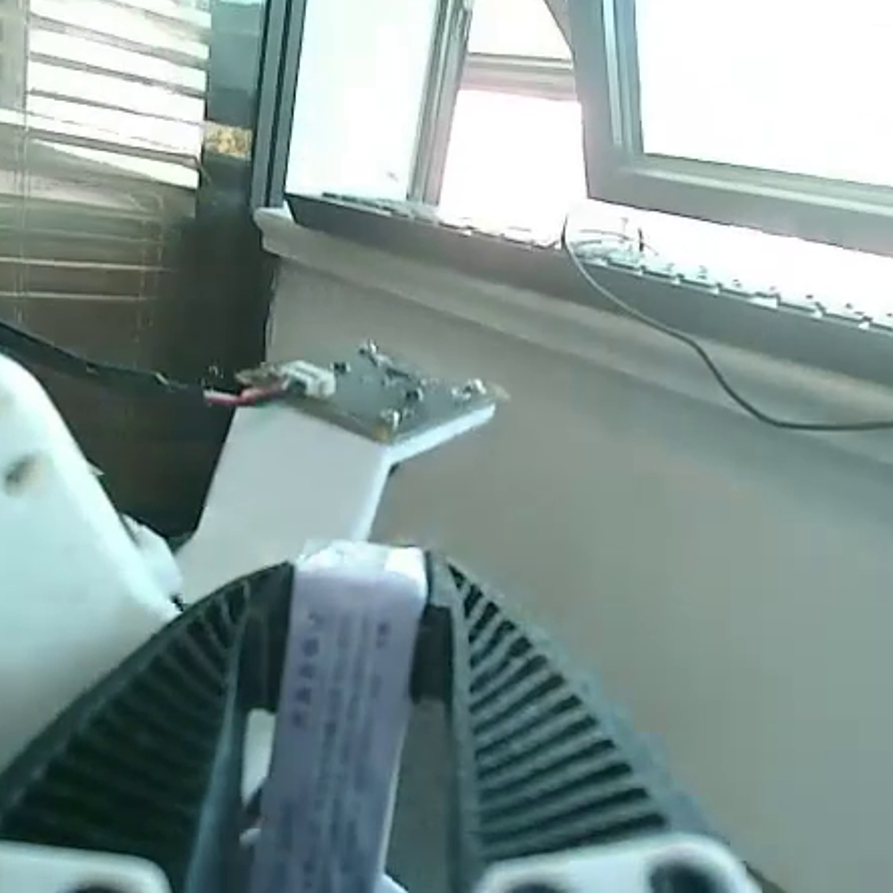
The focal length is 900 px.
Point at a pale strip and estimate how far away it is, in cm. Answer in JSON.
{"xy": [336, 735], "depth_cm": 11.4}
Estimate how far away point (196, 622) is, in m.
0.110
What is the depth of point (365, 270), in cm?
60.8
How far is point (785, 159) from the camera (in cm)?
82.4
